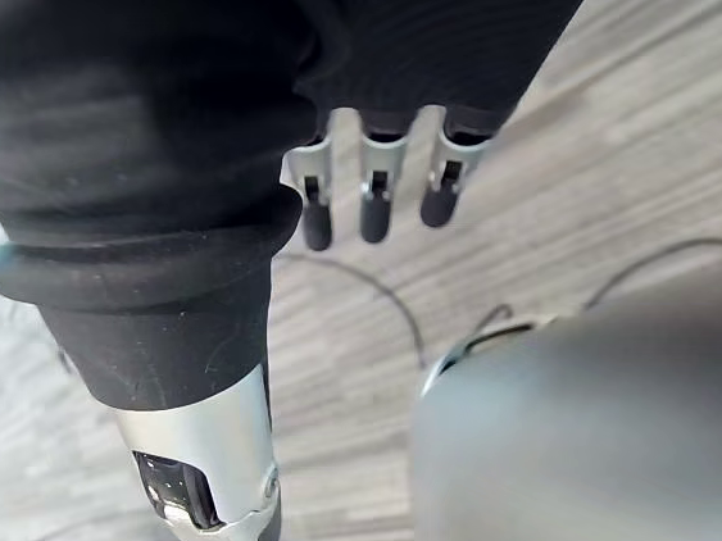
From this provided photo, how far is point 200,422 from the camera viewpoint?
0.195 feet

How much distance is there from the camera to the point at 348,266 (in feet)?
2.189

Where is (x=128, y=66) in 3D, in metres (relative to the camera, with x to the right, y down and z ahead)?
(-0.023, -0.020, 0.040)

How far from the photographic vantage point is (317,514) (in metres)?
0.629

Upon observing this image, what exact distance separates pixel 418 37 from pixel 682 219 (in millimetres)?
522

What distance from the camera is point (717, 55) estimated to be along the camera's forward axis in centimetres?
45.4

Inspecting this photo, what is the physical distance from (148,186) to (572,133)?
586 mm

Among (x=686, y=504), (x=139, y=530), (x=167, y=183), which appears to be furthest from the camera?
(x=139, y=530)

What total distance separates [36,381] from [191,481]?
1.537m

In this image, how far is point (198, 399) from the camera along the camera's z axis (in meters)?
0.059

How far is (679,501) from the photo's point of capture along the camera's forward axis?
0.139 metres

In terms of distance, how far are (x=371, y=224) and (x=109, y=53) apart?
17.7 centimetres

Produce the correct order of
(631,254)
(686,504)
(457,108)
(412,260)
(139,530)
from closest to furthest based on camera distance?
(457,108), (686,504), (631,254), (412,260), (139,530)

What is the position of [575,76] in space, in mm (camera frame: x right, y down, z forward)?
(282, -255, 530)

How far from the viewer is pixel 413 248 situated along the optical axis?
60.9cm

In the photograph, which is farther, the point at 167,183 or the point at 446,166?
the point at 446,166

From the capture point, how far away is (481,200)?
56.7 centimetres

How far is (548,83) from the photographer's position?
0.545m

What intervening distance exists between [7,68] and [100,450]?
122.5cm

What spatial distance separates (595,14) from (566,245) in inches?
12.06

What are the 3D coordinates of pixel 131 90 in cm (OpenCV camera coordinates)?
(-2.3, -1.8, 4.0)

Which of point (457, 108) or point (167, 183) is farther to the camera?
point (457, 108)

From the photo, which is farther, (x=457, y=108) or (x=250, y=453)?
(x=457, y=108)
